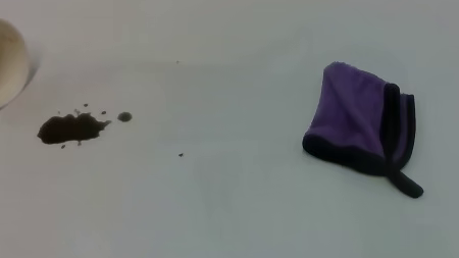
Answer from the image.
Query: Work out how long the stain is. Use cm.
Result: 6.6
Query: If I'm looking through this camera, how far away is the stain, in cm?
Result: 61.3
